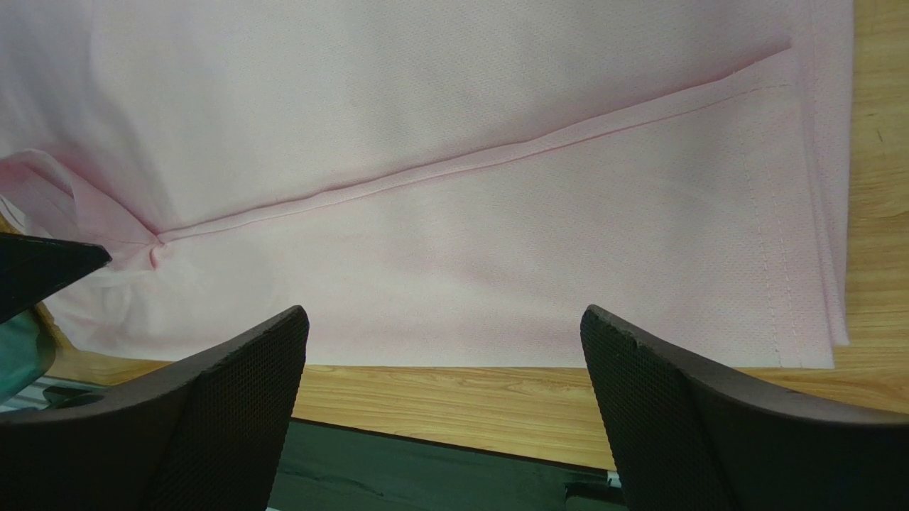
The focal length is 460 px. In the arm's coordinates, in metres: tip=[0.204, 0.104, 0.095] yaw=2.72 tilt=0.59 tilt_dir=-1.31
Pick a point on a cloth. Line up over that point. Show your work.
Cloth: at (320, 155)
Spot straight below the gripper: (516, 220)
Gap right in the image ≈ -0.111 m
Gap up in the image ≈ 0.023 m
Image right, in the arm's axes = (cos(yaw), sin(yaw)) = (cos(2.72), sin(2.72)) = (-0.912, 0.409)
Image up, in the arm's axes = (-sin(yaw), cos(yaw)) = (-0.409, -0.912)
Move = gap right × image right + gap up × image up = -0.111 × (-0.912, 0.409) + 0.023 × (-0.409, -0.912) = (0.092, -0.066) m
New position = tip + move = (0.204, 0.104) + (0.092, -0.066) = (0.296, 0.038) m
Distance to move = √(0.092² + (-0.066)²) = 0.113 m
Lined up to begin with (within 0.02 m)? 0.113 ≥ 0.02, so no
